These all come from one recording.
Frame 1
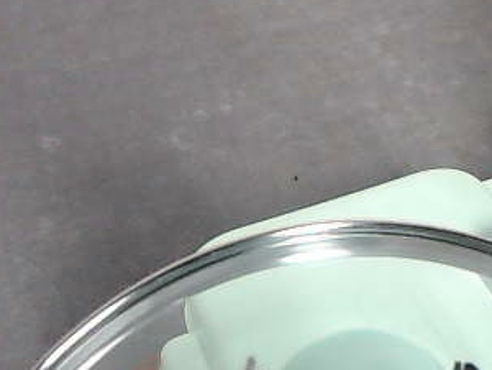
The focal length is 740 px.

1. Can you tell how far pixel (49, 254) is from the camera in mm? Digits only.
469
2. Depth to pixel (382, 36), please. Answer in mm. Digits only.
591
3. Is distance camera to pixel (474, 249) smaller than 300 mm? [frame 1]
Yes
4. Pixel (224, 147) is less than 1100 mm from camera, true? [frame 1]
Yes
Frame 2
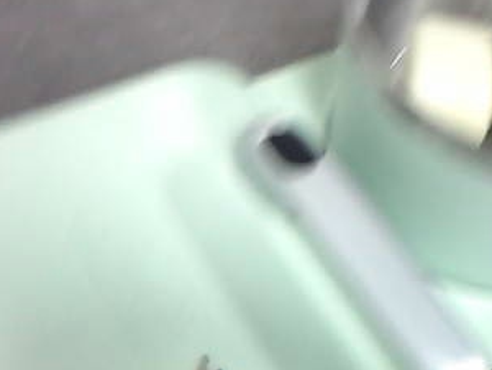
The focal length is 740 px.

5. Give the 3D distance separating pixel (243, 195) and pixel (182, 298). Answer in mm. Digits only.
49
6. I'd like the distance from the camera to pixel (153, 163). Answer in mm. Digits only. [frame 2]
306
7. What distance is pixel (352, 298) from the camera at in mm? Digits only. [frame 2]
268
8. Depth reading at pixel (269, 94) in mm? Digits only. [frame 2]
365
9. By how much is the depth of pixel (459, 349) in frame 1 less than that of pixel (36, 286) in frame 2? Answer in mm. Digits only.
57
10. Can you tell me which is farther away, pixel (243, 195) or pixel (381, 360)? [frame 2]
pixel (243, 195)
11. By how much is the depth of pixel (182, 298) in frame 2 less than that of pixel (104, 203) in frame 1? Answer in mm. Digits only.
220
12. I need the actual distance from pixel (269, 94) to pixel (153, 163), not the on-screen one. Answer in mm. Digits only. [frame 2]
84
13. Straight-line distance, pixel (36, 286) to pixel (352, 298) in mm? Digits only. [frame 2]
111
